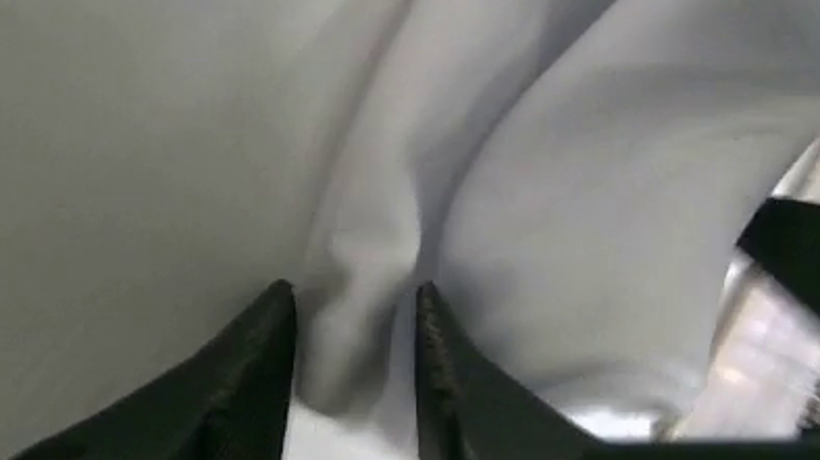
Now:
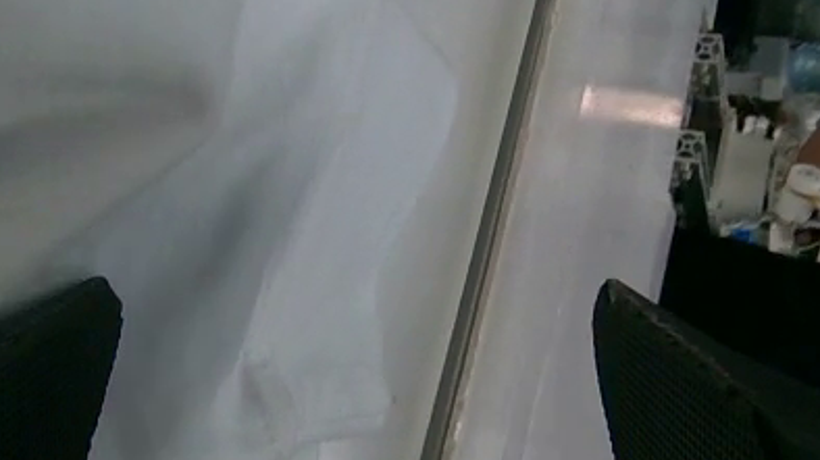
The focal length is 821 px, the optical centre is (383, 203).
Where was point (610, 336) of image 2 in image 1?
on the gripper
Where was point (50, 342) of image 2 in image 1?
on the gripper
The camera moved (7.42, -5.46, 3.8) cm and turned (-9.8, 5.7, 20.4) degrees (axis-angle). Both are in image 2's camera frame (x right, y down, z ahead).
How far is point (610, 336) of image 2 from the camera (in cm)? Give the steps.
Same point in image 1: it moves with the camera, so can't triangulate
Estimated depth ≈ 13.5 cm
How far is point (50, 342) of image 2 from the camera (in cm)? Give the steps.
Same point in image 1: it moves with the camera, so can't triangulate
Estimated depth ≈ 11.9 cm
